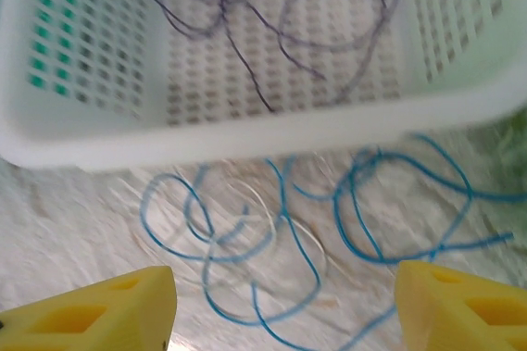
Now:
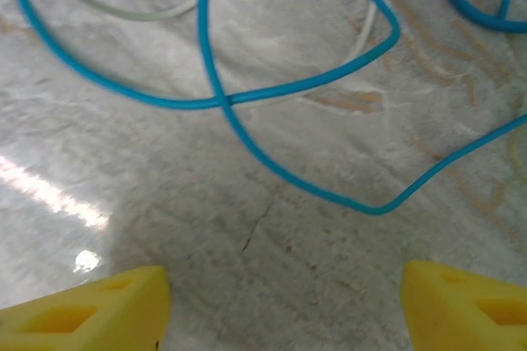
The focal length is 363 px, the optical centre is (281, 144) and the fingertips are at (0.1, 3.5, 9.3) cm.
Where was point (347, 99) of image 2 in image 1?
[323, 304]
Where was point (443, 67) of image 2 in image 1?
[360, 283]
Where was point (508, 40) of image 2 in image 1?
[387, 267]
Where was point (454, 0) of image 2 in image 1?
[358, 254]
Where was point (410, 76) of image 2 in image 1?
[347, 288]
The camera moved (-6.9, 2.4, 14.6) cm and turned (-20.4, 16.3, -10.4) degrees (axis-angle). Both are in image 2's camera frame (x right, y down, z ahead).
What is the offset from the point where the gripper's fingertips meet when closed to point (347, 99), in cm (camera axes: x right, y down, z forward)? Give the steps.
Match in image 1: (323, 304)
Lens distortion: small
Corrected for the turn = (323, 304) rotated by (20.4, -16.3, 10.4) degrees = (203, 162)
Shift in x = 203 − 347 = -144 px
Pixels from centre = 203 − 281 = -78 px
Depth = (focal length × move right − pixels from centre × move ahead) / shift = (363 × (-6.9) − (-78) × 14.6) / (-144) = (-2504.7 − (-1138.8)) / (-144) = -1365.9 / (-144) = 9.5 cm
Right of the camera = (x − centre x) × depth / focal length = (347 − 281) × 9.5 / 363 = 1.7 cm
Down from the camera = (y − centre y) × depth / focal length = (99 − 144) × 9.5 / 363 = -1.2 cm
Offset = (right, down, depth) − fingertips = (1.7, -1.2, 9.5) − (0.1, 3.5, 9.3) = (1.6, -4.7, 0.2) cm
Between the fingers? no
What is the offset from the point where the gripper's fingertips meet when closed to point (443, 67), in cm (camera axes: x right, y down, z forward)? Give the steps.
Match in image 1: (360, 283)
Lens distortion: small
Corrected for the turn = (360, 283) rotated by (20.4, -16.3, 10.4) degrees = (240, 148)
Shift in x = 240 − 443 = -203 px
Pixels from centre = 240 − 281 = -41 px
Depth = (focal length × move right − pixels from centre × move ahead) / shift = (363 × (-6.9) − (-41) × 14.6) / (-203) = (-2504.7 − (-598.6)) / (-203) = -1906.1 / (-203) = 9.4 cm
Right of the camera = (x − centre x) × depth / focal length = (443 − 281) × 9.4 / 363 = 4.2 cm
Down from the camera = (y − centre y) × depth / focal length = (67 − 144) × 9.4 / 363 = -2.0 cm
Offset = (right, down, depth) − fingertips = (4.2, -2.0, 9.4) − (0.1, 3.5, 9.3) = (4.1, -5.5, 0.1) cm
Between the fingers? no
